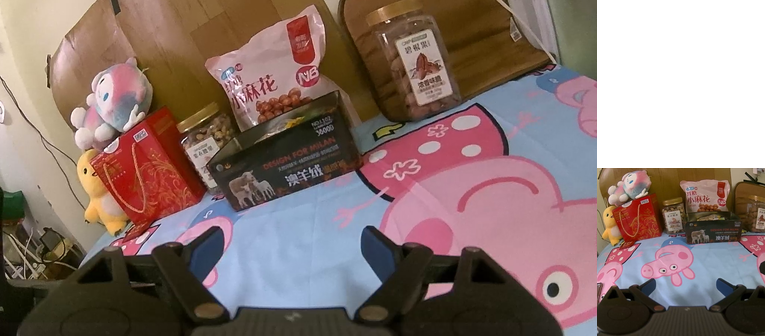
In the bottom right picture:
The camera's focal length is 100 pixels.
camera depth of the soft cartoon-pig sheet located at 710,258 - 10.4 in
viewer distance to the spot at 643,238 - 17.2 in
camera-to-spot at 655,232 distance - 16.6 in
